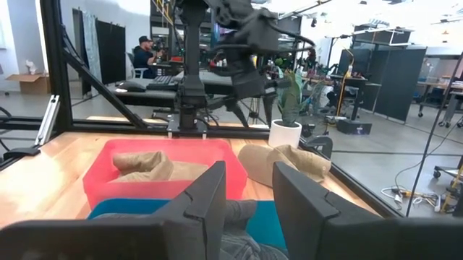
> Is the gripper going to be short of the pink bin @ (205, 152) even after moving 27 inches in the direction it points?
no
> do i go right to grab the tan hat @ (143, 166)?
no
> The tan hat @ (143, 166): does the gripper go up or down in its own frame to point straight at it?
down
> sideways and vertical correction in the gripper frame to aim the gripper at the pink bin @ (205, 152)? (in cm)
6.9 to the left; 18.4 down
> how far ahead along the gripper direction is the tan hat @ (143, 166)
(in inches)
12.2
